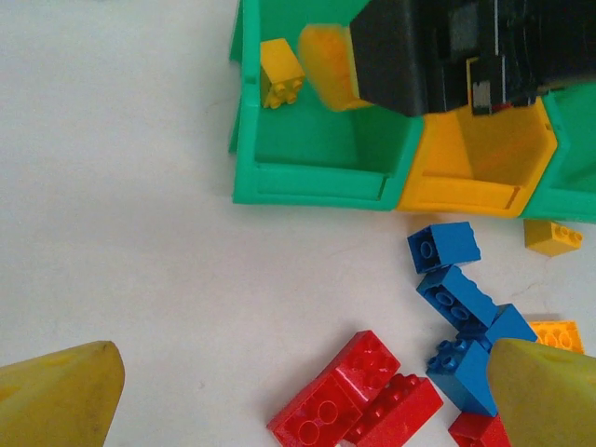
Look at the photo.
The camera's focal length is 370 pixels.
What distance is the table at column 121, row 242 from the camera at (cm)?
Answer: 23.6 cm
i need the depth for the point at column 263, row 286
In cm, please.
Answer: 25.4 cm
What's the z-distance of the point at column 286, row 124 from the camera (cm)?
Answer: 30.4 cm
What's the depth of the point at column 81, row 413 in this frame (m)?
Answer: 0.079 m
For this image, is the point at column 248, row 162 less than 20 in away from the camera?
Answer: Yes
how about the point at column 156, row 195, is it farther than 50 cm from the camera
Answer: No
